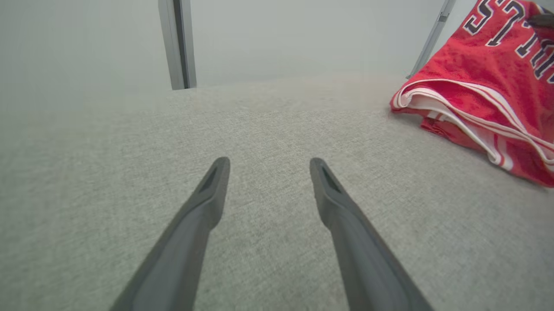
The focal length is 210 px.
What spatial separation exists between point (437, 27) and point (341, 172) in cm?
113.6

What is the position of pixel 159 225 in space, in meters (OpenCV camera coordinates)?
(-0.063, 0.042, 0.113)

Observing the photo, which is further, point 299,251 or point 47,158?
point 47,158

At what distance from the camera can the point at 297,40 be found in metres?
0.645

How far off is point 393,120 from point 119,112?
29.4 cm

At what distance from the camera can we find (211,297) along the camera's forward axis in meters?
0.090

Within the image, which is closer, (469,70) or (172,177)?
(172,177)

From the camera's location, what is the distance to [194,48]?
521mm

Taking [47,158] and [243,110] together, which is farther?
[243,110]

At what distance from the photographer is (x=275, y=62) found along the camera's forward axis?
25.67 inches

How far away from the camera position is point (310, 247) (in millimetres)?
114

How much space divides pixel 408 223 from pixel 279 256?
8.9 centimetres

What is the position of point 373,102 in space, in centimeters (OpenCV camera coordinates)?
(13.3, -6.4, 28.7)

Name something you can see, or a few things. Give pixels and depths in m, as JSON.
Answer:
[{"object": "jersey", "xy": [484, 81], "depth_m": 0.229}, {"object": "grey upright post", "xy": [177, 42], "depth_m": 0.497}]

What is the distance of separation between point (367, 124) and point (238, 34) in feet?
1.531

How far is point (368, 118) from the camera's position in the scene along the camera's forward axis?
0.242 meters

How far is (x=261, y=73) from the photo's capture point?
0.650 m

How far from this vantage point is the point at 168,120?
19.5 centimetres
